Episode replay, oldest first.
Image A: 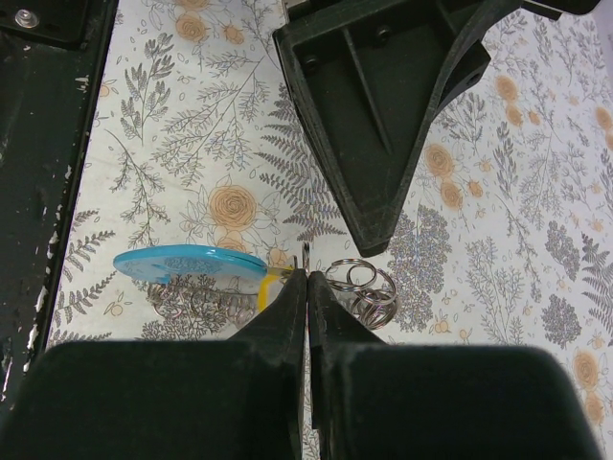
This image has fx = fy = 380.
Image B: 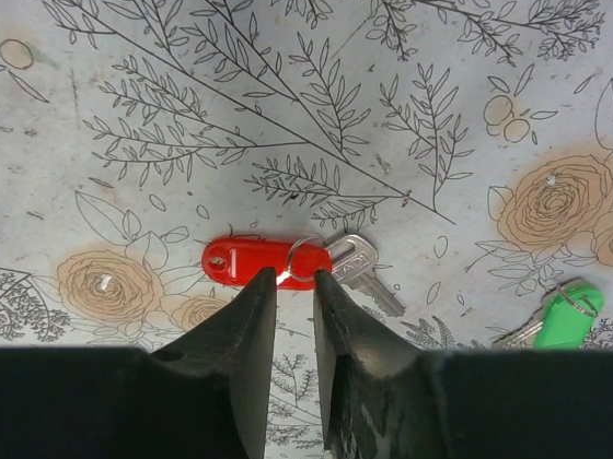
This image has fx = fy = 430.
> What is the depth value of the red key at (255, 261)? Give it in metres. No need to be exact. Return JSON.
{"answer_m": 0.16}
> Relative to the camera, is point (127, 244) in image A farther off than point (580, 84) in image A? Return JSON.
{"answer": false}
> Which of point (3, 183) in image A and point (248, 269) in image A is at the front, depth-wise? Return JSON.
{"answer": "point (248, 269) in image A"}
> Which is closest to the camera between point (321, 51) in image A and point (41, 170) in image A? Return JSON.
{"answer": "point (321, 51) in image A"}
